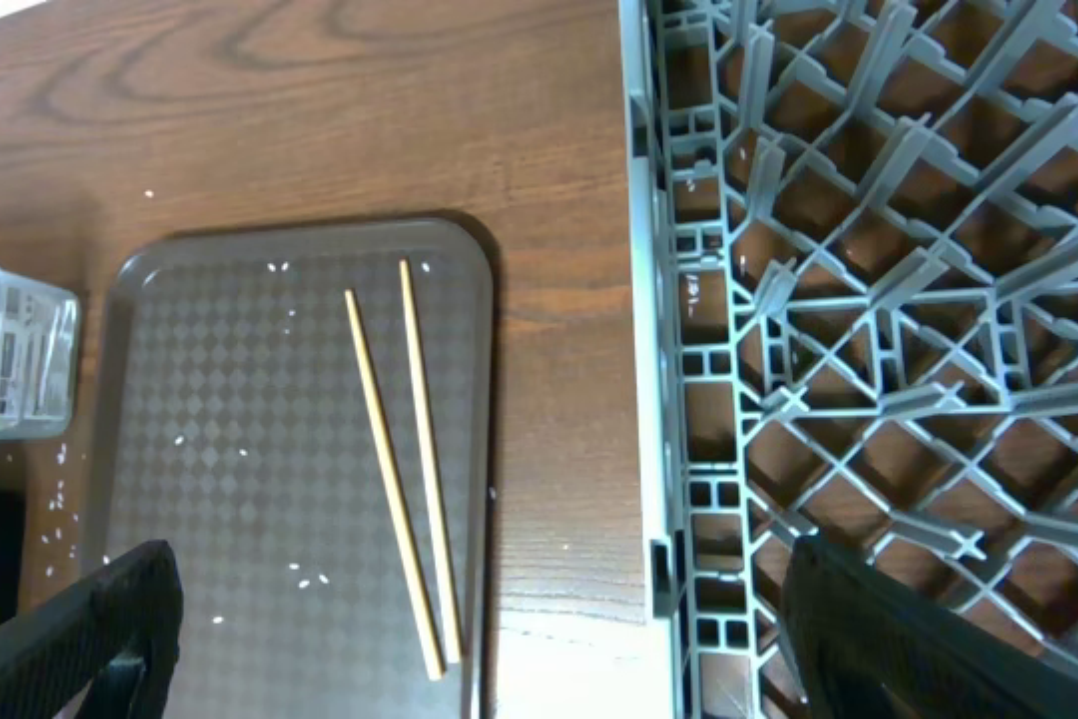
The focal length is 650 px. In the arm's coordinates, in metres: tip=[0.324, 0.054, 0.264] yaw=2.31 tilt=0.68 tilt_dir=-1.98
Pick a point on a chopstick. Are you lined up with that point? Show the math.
Chopstick: pixel (406, 546)
Where the gripper would land, going straight down: (648, 507)
Error right in the image ≈ -0.140 m
Error up in the image ≈ -0.025 m
Image right, in the arm's axes = (cos(yaw), sin(yaw)) = (cos(2.31), sin(2.31)) = (-0.674, 0.739)
Image up, in the arm's axes = (-sin(yaw), cos(yaw)) = (-0.739, -0.674)
Move = error right × image right + error up × image up = -0.140 × (-0.674, 0.739) + (-0.025) × (-0.739, -0.674) = (0.113, -0.087) m
Goal = tip + move = (0.324, 0.054) + (0.113, -0.087) = (0.437, -0.033) m
Length of the move = √(0.113² + (-0.087)²) = 0.143 m
Lined up (within 0.02 m)? 0.143 ≥ 0.02, so no
